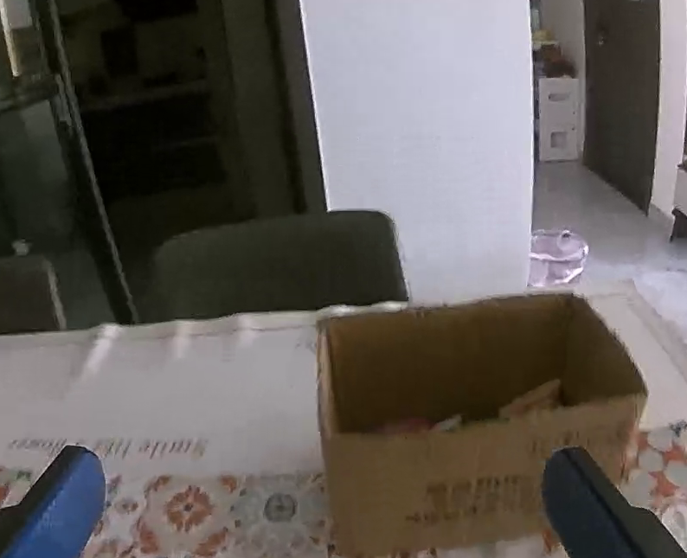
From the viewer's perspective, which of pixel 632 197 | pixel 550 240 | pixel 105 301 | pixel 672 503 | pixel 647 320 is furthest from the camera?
pixel 632 197

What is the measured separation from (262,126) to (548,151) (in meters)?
2.591

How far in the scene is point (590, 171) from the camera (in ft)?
10.737

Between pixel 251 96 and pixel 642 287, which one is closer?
pixel 251 96

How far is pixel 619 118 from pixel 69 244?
2960 mm

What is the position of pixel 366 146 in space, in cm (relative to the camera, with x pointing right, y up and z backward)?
(6.3, 35.5, -139.6)

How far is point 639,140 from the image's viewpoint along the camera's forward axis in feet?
8.541

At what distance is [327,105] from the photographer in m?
1.335

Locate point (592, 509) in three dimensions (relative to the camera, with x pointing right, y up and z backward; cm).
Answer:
(4.7, -4.3, -8.5)

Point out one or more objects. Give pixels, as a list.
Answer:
- cardboard box [472,418]

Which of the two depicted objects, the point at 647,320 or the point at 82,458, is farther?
the point at 647,320

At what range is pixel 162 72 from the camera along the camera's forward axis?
4.905 ft

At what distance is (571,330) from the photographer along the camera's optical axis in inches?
17.82

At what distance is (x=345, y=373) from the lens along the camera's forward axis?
1.552ft

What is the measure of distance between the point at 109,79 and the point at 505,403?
1.522 metres

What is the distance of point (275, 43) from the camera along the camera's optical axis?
4.350ft

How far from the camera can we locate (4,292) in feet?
2.536

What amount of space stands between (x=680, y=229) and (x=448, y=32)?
5.781 ft
